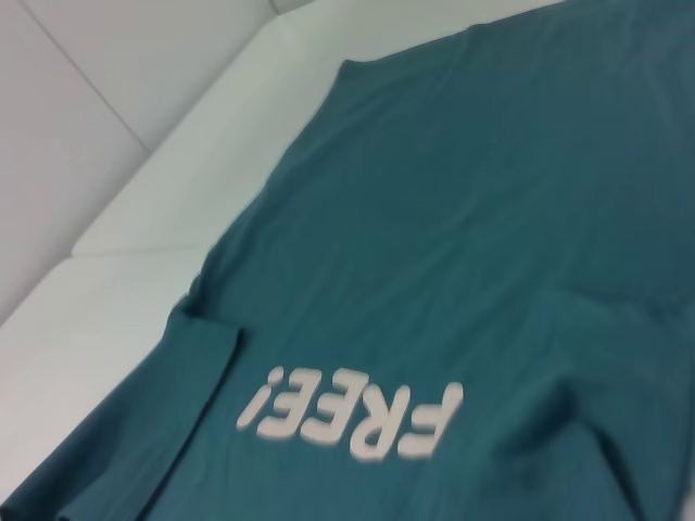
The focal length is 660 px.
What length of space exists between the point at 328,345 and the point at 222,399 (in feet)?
0.310

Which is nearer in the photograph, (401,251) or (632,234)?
(632,234)

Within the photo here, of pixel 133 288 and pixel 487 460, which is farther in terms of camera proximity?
pixel 133 288

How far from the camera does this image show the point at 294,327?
1.692ft

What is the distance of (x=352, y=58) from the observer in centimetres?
86.8

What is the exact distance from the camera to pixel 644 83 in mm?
499

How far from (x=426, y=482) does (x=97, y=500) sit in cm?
27.0

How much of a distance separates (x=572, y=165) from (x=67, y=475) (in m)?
0.452

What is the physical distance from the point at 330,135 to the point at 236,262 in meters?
0.189

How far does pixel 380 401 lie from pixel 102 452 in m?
0.254

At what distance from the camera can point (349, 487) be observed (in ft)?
1.248

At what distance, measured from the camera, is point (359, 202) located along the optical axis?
23.46 inches

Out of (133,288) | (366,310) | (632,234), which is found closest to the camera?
(632,234)

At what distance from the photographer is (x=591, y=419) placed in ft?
1.080

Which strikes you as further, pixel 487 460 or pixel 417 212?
pixel 417 212

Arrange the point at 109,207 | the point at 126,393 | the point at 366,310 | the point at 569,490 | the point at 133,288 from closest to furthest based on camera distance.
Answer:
the point at 569,490 → the point at 366,310 → the point at 126,393 → the point at 133,288 → the point at 109,207

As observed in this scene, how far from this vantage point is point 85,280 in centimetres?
80.8

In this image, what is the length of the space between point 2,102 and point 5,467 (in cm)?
49.0

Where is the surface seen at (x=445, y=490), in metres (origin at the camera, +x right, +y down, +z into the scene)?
(0.048, 0.119, 0.344)

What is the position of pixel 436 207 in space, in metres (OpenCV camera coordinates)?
(0.066, -0.043, 0.528)

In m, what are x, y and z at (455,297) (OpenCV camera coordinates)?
(0.068, 0.024, 0.443)

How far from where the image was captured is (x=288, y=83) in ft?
3.049

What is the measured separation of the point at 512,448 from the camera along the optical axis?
34.0 cm
